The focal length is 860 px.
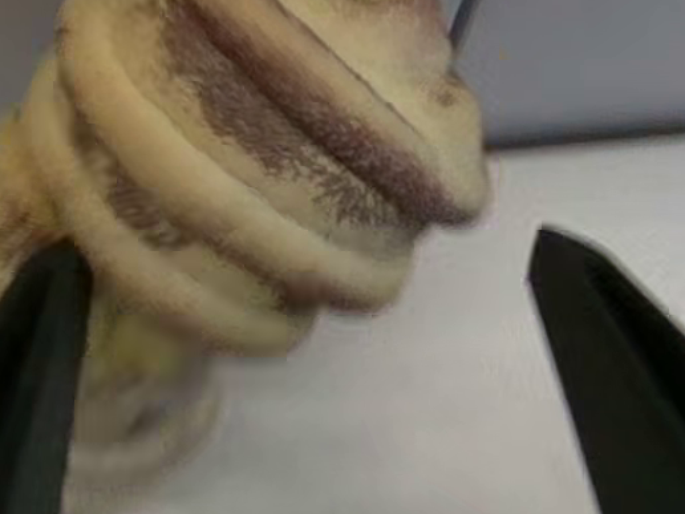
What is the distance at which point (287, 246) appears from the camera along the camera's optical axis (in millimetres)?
102

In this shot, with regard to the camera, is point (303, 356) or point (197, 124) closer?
point (197, 124)

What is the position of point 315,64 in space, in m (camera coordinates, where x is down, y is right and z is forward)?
(-0.022, -0.003, 0.098)

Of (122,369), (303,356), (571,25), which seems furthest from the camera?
(303,356)

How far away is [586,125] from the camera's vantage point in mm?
236

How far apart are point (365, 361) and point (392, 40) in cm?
12.8

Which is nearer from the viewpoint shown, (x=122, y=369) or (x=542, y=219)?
(x=122, y=369)

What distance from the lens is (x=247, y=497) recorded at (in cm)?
21.2

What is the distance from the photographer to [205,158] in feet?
0.329

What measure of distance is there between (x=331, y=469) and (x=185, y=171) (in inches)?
5.23

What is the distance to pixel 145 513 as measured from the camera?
0.210 meters

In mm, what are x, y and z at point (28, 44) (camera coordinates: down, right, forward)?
(-43, -64, 169)

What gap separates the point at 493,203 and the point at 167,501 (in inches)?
4.54

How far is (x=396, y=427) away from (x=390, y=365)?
0.016 meters

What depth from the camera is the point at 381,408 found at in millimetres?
220

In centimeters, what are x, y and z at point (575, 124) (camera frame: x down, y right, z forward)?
(-3.5, 6.0, 23.4)

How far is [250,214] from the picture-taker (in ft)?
0.330

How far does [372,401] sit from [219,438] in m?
0.040

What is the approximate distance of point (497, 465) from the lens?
0.218m

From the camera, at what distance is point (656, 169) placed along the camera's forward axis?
0.240 metres

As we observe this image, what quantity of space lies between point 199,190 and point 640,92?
0.157 meters

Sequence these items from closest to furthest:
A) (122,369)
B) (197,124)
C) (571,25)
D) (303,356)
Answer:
(197,124) → (122,369) → (571,25) → (303,356)

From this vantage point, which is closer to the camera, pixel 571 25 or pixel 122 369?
pixel 122 369
